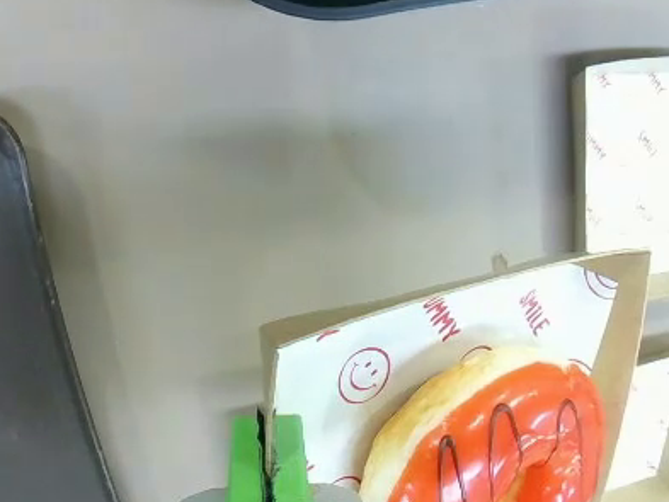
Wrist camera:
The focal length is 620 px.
**Tell me if the spot at (625, 62) is nearer to the camera than 50cm.
Options: Yes | No**
Yes

**Please tell me the depth of the spot at (142, 193) as seen from the camera.
Options: 32.4cm | 49.8cm | 76.5cm**
32.4cm

**please estimate depth for the spot at (411, 417)
Options: 15.8cm | 22.6cm**
15.8cm

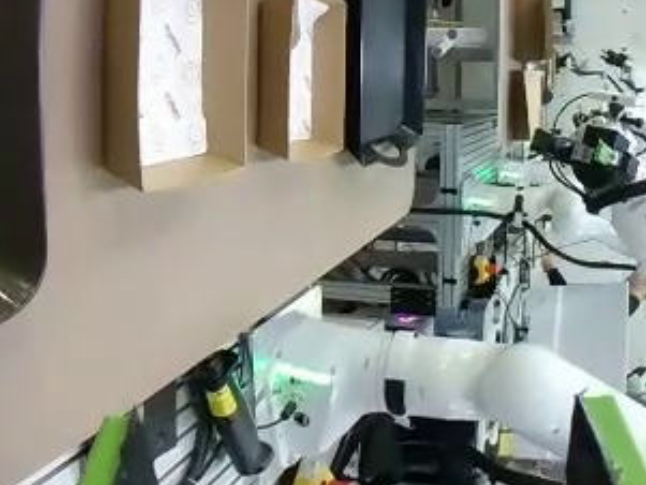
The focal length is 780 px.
**Tell me if the spot at (20, 327) is nearer to the camera than 74cm.
Options: No | Yes**
Yes

**Please tell me the depth of the spot at (7, 228) as seen from the camera.
Options: 35.1cm | 64.8cm | 19.0cm**
35.1cm

**please estimate depth for the spot at (488, 43)
Options: 293.9cm | 144.9cm**
293.9cm

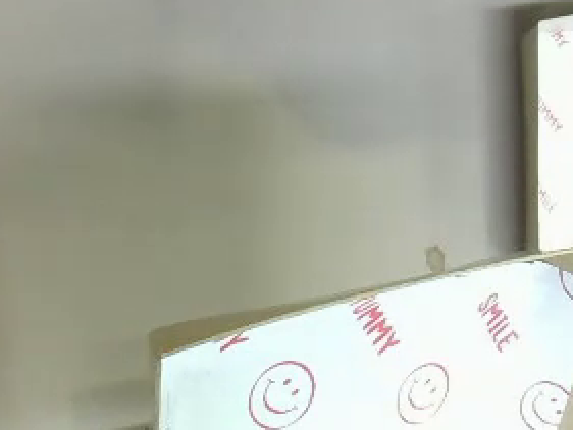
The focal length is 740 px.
**Tell me if the spot at (170, 276) is nearer to the camera than 50cm.
Options: Yes | No**
Yes

**Please tell me the depth of the spot at (408, 47) as seen from the camera.
Options: 21.4cm | 34.5cm | 89.7cm | 55.6cm**
34.5cm

**please estimate depth for the spot at (249, 37)
Options: 32.8cm | 18.0cm | 59.8cm | 9.8cm**
32.8cm

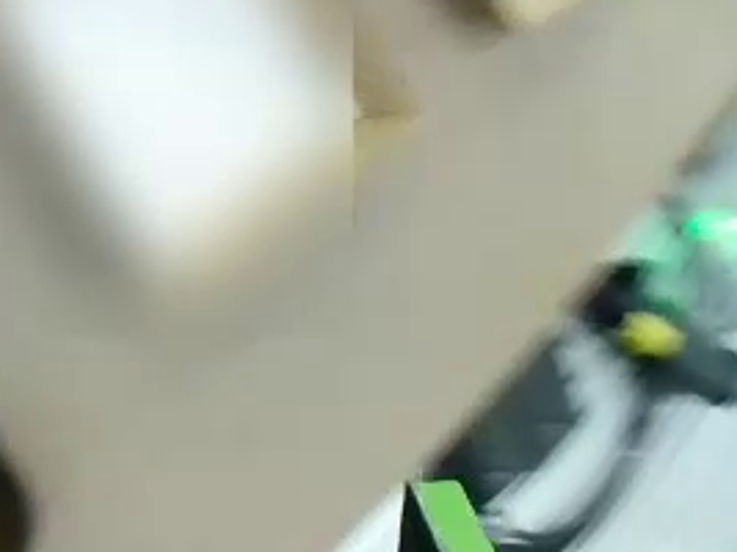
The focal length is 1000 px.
**Tell me if the spot at (158, 456) is nearer to the camera than 20cm.
Options: Yes | No**
No

**Please tell me the depth of the spot at (271, 191) as seen from the camera.
Options: 309.7cm | 158.4cm | 41.4cm | 81.0cm**
41.4cm

**please estimate depth for the spot at (633, 136)
Options: 56.7cm | 36.3cm**
56.7cm

